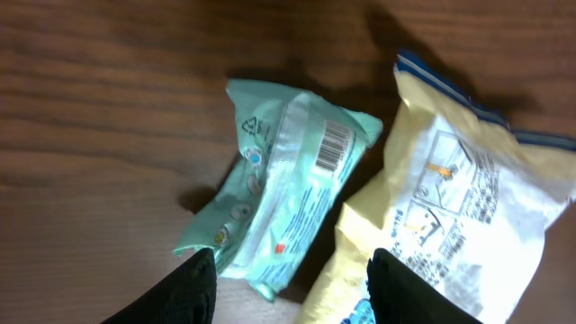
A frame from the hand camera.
In real life, the barcode at pixel 337,133 is about two centimetres long.
